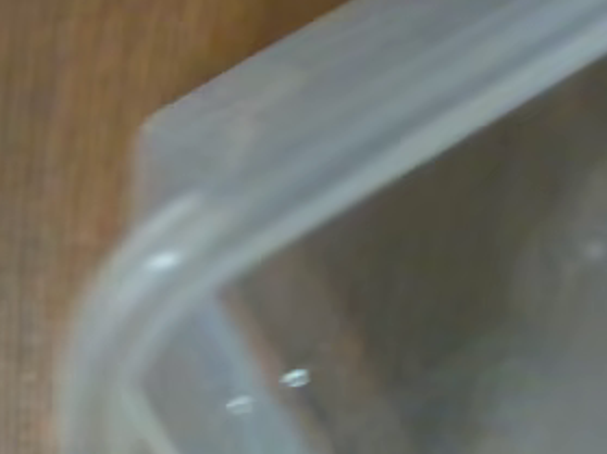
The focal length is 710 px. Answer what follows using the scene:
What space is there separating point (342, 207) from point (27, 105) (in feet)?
0.233

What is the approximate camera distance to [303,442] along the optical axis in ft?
0.597

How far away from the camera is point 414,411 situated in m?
0.189

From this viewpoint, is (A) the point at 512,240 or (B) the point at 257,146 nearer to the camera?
(B) the point at 257,146

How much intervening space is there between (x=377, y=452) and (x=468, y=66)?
0.336 ft

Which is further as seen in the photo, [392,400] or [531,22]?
[392,400]

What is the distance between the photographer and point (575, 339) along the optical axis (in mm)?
196

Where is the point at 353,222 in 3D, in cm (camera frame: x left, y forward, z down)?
(-1.1, 16.6, -0.1)

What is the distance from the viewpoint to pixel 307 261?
0.166m

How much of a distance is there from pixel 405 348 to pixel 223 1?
95 mm

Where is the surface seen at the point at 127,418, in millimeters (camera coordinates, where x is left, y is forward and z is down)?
(43, 165, 46)

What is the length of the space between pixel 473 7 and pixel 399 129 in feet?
0.098

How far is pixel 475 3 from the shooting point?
0.517 ft

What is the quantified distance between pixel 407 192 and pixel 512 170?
27 millimetres

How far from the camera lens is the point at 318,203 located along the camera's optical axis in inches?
6.38

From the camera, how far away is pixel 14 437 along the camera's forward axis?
0.521 feet

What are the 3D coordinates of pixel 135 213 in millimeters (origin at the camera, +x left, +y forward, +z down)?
(36, 151, -3)

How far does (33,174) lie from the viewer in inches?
5.60

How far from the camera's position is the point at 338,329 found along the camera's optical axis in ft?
0.571

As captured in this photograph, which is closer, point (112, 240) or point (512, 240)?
point (112, 240)
